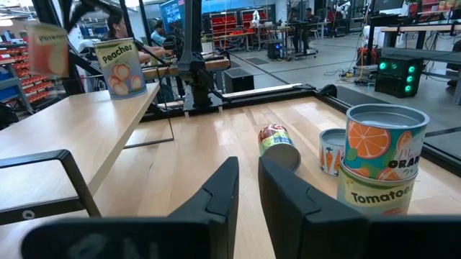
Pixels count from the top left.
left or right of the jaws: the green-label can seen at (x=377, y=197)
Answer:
right
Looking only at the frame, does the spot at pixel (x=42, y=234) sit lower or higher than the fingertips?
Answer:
lower
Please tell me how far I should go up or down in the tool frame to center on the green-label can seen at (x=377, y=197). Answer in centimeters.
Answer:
down: 7.8
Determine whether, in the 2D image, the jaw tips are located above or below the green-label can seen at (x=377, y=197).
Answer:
above
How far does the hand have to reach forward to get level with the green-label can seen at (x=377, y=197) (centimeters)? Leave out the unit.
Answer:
8.4
